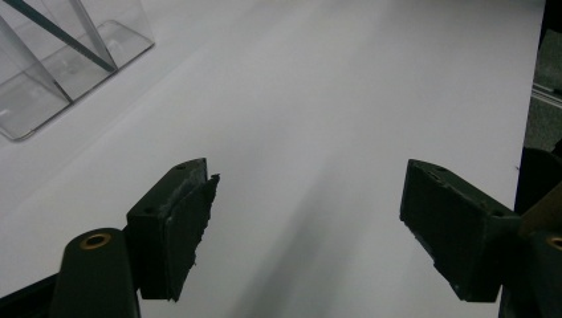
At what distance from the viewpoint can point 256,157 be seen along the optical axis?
198mm

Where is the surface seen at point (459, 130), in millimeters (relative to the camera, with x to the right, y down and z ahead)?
(137, -22, 220)

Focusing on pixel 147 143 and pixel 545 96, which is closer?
pixel 147 143

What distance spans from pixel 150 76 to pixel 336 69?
15.2cm

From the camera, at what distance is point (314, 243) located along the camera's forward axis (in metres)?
0.171

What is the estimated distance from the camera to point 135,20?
22.2 centimetres

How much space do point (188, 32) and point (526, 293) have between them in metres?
0.278

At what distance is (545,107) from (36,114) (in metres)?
1.427

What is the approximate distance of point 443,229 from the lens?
0.081 metres

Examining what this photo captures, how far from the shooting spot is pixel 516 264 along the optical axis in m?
0.067

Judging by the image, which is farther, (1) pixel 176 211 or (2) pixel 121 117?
(2) pixel 121 117

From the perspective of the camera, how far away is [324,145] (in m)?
0.206

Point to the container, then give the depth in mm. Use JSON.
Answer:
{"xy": [60, 60], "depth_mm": 187}

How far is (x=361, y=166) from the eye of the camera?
0.653ft

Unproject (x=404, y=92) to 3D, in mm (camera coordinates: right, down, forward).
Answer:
(102, -55, 236)

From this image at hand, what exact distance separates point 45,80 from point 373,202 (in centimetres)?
23.0

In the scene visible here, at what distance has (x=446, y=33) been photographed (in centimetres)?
27.9

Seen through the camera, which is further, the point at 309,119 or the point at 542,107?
the point at 542,107
